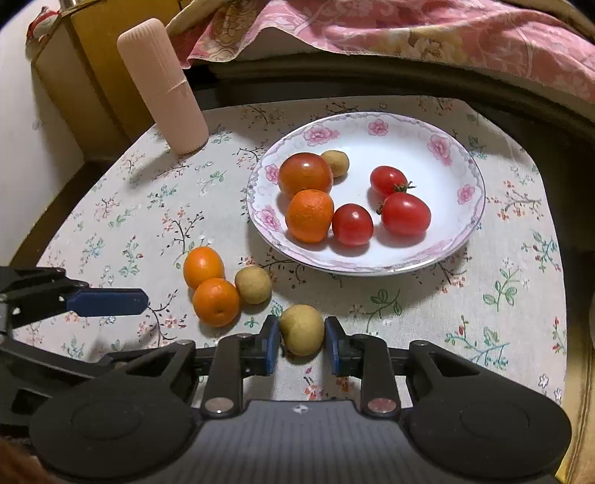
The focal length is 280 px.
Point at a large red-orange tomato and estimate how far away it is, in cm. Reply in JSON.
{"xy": [306, 174], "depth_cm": 18.8}
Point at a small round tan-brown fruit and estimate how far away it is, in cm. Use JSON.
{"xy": [301, 330], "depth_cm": 13.2}
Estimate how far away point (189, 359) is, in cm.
7.8
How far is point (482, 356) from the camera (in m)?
0.131
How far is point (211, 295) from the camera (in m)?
0.166
